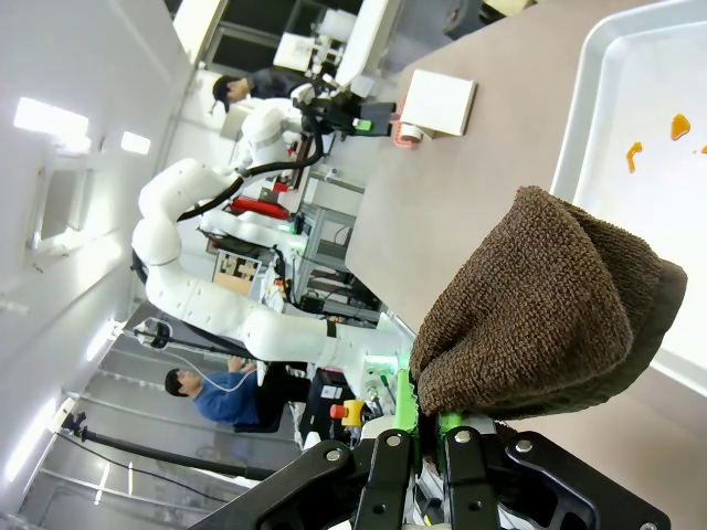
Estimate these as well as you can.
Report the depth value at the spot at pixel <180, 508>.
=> Somewhere near 96.4 inches.
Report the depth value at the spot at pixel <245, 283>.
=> Somewhere near 126.2 inches.
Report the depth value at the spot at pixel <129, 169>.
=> Somewhere near 151.3 inches.
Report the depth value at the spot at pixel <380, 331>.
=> Somewhere near 39.8 inches.
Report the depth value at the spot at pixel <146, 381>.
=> Somewhere near 156.7 inches.
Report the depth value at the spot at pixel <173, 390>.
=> Somewhere near 100.8 inches.
